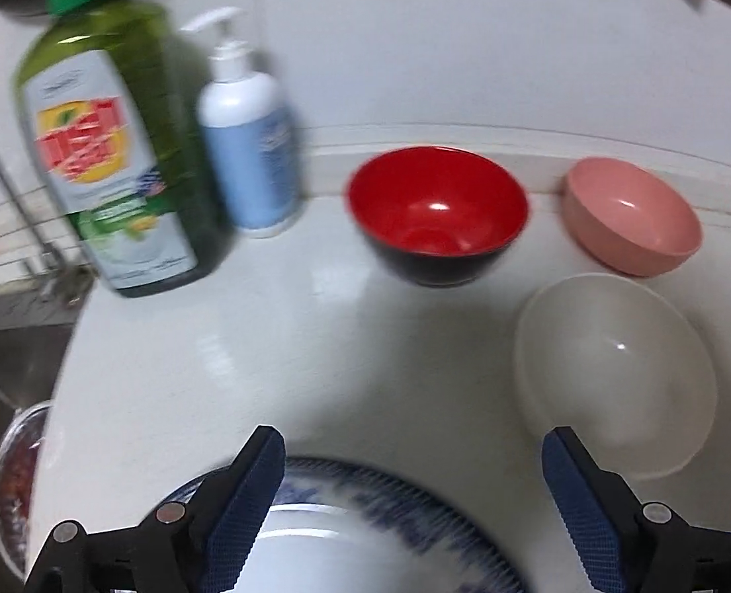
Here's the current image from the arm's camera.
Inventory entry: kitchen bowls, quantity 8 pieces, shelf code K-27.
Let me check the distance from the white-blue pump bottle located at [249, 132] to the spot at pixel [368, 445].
~20.2 cm

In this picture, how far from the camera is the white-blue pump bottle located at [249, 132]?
~23.8 cm

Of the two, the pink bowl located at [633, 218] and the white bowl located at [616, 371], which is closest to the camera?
the white bowl

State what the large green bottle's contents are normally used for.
They are normally used for washing dishes.

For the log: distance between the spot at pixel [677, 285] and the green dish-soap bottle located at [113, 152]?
~41.7 cm

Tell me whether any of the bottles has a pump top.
Yes, one does.

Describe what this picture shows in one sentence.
A two-fingered gripper hovers over a white kitchen counter holding three bowls, a patterned plate and two bottles, with a sink at the left edge.

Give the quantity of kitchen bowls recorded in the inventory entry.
The recorded quantity is 8 pieces.

